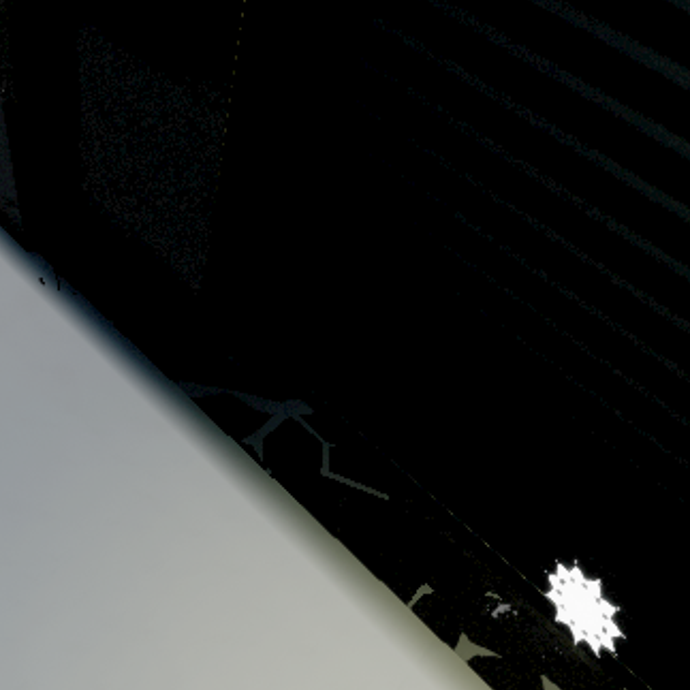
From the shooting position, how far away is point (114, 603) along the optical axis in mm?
2568

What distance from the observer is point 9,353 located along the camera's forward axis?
3053mm

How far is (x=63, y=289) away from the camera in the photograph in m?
3.33

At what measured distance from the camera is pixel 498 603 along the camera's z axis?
3.18 m

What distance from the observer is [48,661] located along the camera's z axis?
238cm

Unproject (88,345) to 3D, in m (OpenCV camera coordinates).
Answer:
(-1.26, 0.00, 3.19)

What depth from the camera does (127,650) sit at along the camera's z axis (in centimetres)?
249

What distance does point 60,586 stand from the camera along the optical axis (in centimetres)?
254

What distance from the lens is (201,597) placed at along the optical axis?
267cm

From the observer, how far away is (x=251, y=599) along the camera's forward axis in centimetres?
273
